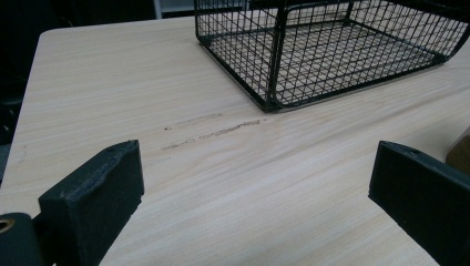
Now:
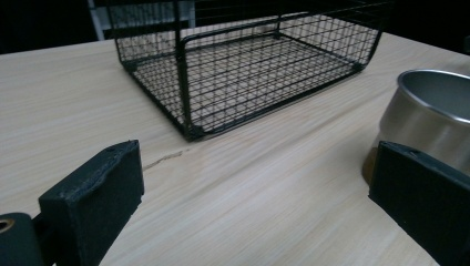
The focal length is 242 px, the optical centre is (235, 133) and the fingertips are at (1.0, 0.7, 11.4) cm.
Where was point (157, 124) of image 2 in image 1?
[235, 94]
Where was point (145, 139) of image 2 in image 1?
[224, 105]
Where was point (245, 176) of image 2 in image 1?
[322, 149]
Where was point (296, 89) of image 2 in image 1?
[371, 74]
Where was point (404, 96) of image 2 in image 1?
out of view
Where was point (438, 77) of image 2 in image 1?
out of view
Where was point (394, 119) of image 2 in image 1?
out of view
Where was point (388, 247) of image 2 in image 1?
out of view
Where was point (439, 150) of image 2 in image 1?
out of view
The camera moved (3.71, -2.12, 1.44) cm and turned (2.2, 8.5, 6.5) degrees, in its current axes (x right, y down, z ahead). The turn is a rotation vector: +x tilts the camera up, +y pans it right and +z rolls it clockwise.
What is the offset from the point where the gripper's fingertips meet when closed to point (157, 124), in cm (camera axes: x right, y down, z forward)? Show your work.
In image 1: (235, 94)
Lens distortion: small
Corrected for the turn = (235, 94) rotated by (-2.2, -8.5, -6.5) degrees = (195, 105)
Parallax in x = 195 - 157 = 38 px
Pixels from centre = 195 - 235 = -40 px
Depth = (focal length * move right - pixels from centre * move ahead) / parallax = (242 * 3.71 - (-40) * 1.44) / 38 = (897.82 - (-57.6)) / 38 = 955.42 / 38 = 25.1 cm
Right of the camera = (x - centre x) * depth / focal length = (157 - 235) * 25.1 / 242 = -8.1 cm
Down from the camera = (y - centre y) * depth / focal length = (124 - 133) * 25.1 / 242 = -0.9 cm
Offset = (right, down, depth) - fingertips = (-8.1, -0.9, 25.1) - (1.0, 0.7, 11.4) = (-9.1, -1.6, 13.7) cm
If I closed now, would that point be between the fingertips? no
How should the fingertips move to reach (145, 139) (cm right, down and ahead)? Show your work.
In image 1: (224, 105)
Lens distortion: small
Corrected for the turn = (224, 105) rotated by (-2.2, -8.5, -6.5) degrees = (185, 117)
Parallax in x = 185 - 145 = 40 px
Pixels from centre = 185 - 235 = -50 px
Depth = (focal length * move right - pixels from centre * move ahead) / parallax = (242 * 3.71 - (-50) * 1.44) / 40 = (897.82 - (-72)) / 40 = 969.82 / 40 = 24.2 cm
Right of the camera = (x - centre x) * depth / focal length = (145 - 235) * 24.2 / 242 = -9.0 cm
Down from the camera = (y - centre y) * depth / focal length = (139 - 133) * 24.2 / 242 = 0.6 cm
Offset = (right, down, depth) - fingertips = (-9.0, 0.6, 24.2) - (1.0, 0.7, 11.4) = (-10.0, -0.1, 12.8) cm
If I closed now, would that point be between the fingertips? no
